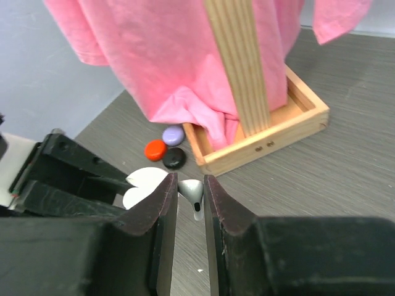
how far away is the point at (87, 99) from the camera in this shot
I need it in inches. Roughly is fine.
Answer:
around 28 inches
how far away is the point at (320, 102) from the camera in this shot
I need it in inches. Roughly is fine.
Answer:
around 16 inches
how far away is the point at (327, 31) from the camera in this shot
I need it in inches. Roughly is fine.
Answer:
around 14 inches
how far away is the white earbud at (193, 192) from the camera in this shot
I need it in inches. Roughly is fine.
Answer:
around 6 inches
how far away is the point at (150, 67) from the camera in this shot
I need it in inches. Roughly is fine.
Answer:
around 18 inches
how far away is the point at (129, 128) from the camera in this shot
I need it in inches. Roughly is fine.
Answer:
around 24 inches
